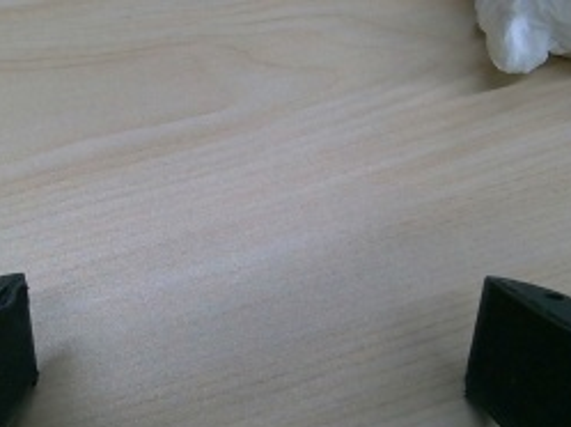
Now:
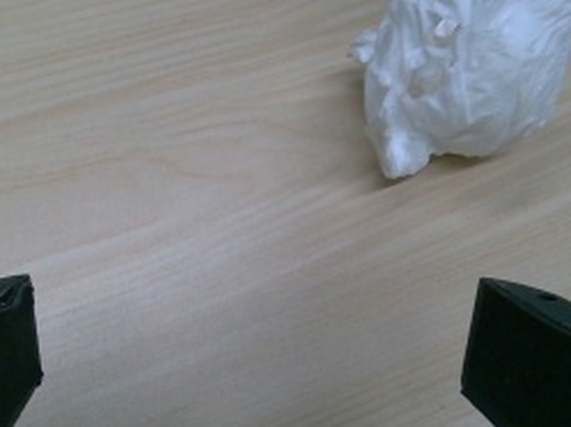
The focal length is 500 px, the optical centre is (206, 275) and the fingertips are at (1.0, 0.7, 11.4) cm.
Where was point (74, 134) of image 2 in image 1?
[135, 16]
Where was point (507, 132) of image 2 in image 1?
out of view
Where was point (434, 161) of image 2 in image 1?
[551, 62]
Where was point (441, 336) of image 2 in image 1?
[562, 248]
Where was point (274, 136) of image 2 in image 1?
[361, 31]
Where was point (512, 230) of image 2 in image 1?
out of view
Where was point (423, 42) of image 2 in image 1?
out of view
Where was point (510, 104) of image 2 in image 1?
out of view
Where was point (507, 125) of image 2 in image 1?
out of view
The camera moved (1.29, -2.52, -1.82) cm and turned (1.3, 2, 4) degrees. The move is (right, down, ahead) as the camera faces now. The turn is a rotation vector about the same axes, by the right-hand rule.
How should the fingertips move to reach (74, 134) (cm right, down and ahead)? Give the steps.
In image 1: (135, 16)
Lens distortion: small
With the camera's turn undone = (135, 16) rotated by (-1.3, -2, -4) degrees = (101, 35)
Shift in y = 35 - 134 = -99 px
Pixels from centre = 35 - 275 = -240 px
Depth = (focal length × move down - pixels from centre × move ahead) / shift = (500 × (-2.52) - (-240) × (-1.82)) / (-99) = (-1260 - 436.8) / (-99) = -1696.8 / (-99) = 17.1 cm
Right of the camera = (x - centre x) × depth / focal length = (74 - 206) × 17.1 / 500 = -4.5 cm
Down from the camera = (y - centre y) × depth / focal length = (134 - 275) × 17.1 / 500 = -4.8 cm
From the fingertips = (right, down, depth) - fingertips = (-4.5, -4.8, 17.1) - (1.0, 0.7, 11.4) = (-5.5, -5.5, 5.7) cm
If I closed now, would that point be between the fingertips? no
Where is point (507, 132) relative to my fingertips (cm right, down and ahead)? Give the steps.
In image 1: out of view, so can't triangulate
Estimated depth ≈ 14.1 cm
Right of the camera = (x - centre x) × depth / focal length = (507 - 206) × 14.1 / 500 = 8.5 cm
Down from the camera = (y - centre y) × depth / focal length = (132 - 275) × 14.1 / 500 = -4.0 cm
From the fingertips = (right, down, depth) - fingertips = (8.5, -4.0, 14.1) - (1.0, 0.7, 11.4) = (7.5, -4.7, 2.7) cm
If I closed now, would that point be between the fingertips? no
